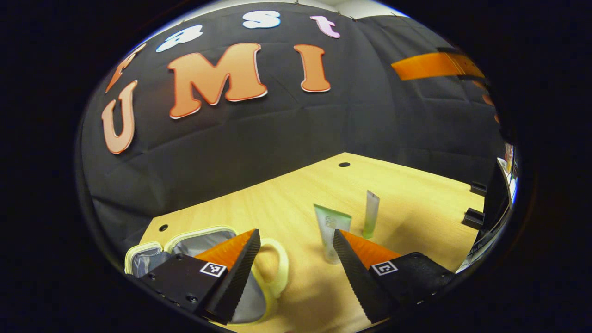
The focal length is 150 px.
* **nearer to lens (the table near 416,208 / the thinner tube near 371,215):** the thinner tube
* **farther of the spot at 237,223 and the suitcase near 203,243:** the spot at 237,223
* **distance camera to the spot at 296,161:** 693 mm
